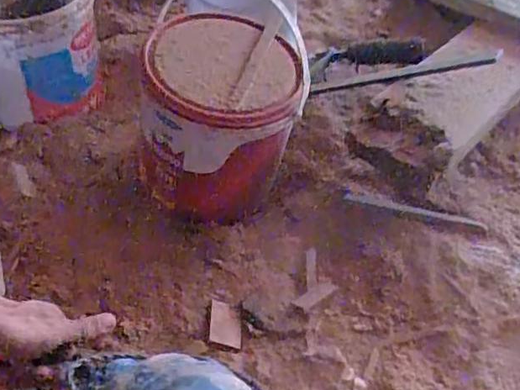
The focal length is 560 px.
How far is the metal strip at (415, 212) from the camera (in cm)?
71.1
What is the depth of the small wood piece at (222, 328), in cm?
59.6
